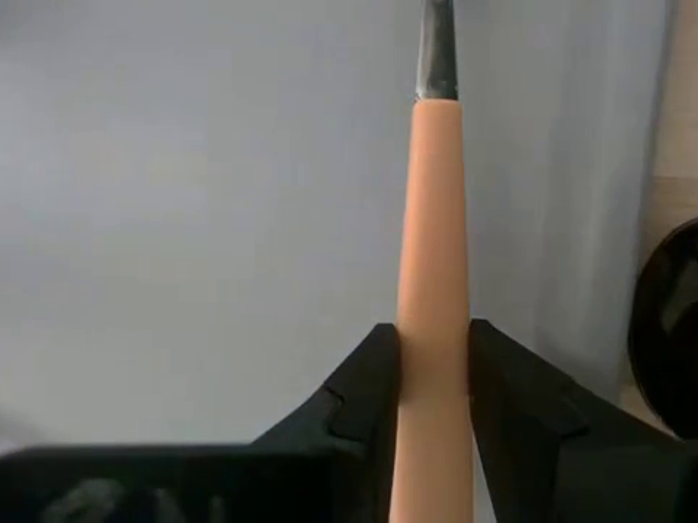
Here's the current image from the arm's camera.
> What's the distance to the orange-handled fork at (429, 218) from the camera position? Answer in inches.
3.8
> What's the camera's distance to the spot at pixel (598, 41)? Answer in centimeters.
10.2
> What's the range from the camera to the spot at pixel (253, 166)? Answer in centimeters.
14.8
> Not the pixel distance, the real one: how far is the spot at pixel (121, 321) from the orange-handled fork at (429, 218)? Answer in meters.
0.147
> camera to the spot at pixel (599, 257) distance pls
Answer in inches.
4.1
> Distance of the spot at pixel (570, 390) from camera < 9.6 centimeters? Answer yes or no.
Yes
